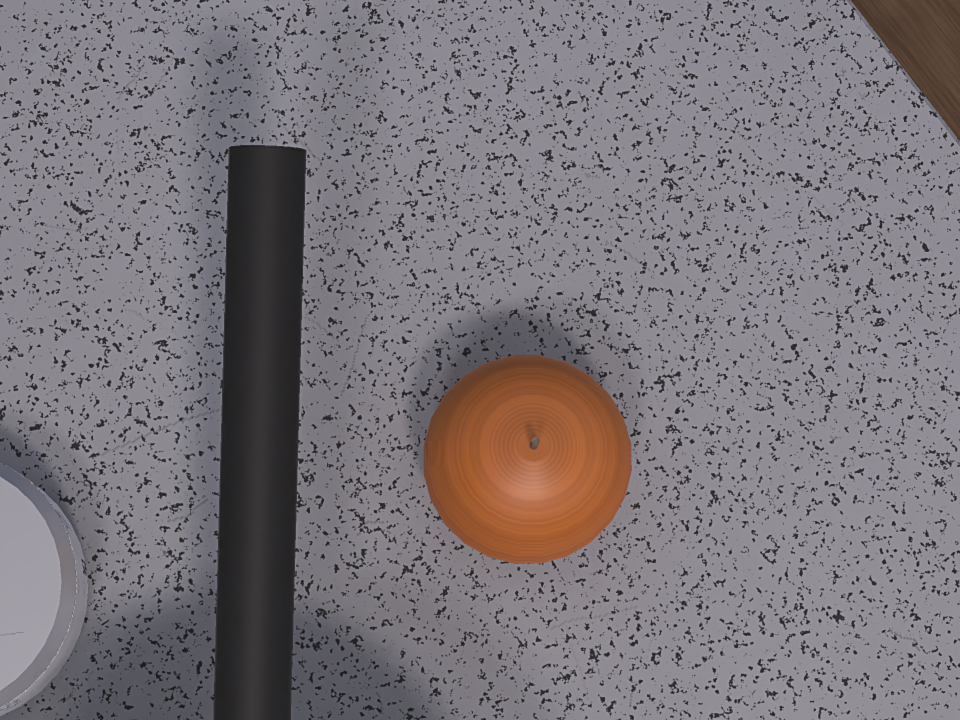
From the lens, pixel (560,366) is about 67.2 cm away.
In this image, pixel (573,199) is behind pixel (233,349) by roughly 12.8 cm.
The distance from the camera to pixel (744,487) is 71.4 cm.
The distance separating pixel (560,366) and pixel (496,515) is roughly 5.2 cm.
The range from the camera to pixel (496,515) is 65.6 cm.
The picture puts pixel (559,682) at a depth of 70.0 cm.
